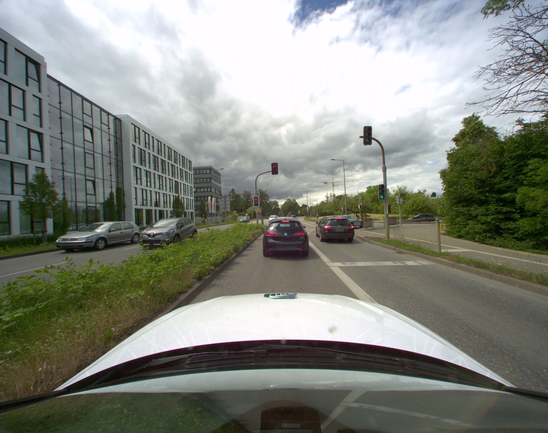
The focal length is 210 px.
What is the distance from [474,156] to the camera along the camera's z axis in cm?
1186

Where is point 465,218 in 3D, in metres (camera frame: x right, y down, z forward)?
(10.53, 0.19, 11.54)

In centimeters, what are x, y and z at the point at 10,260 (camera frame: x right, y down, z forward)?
(-1080, 180, 828)

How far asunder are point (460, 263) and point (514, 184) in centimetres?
760

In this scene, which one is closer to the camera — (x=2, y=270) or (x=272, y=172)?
(x=2, y=270)

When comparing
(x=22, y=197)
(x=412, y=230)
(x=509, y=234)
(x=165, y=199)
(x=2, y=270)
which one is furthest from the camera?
(x=165, y=199)

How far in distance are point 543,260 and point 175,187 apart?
53279mm

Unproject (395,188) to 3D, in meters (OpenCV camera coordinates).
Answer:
(28.69, -6.36, 50.03)

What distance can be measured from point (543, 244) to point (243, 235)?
12.9 m

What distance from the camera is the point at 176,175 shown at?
49243 millimetres

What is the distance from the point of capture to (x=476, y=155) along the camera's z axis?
1204cm

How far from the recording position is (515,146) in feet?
31.6

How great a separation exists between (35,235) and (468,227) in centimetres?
3015

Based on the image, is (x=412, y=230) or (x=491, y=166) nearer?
(x=491, y=166)

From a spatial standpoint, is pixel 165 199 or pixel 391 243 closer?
pixel 391 243

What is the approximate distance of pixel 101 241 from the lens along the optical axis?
1055 cm

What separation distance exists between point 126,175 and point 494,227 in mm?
42535

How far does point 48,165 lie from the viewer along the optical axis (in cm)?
2127

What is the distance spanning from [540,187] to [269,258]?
10.9 m

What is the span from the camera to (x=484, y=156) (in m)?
10.5

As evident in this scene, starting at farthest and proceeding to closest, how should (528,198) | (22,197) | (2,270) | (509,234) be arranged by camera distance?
(22,197) → (509,234) → (528,198) → (2,270)

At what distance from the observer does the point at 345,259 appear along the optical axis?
6.98 m

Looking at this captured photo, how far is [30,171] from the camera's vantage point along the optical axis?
64.5ft
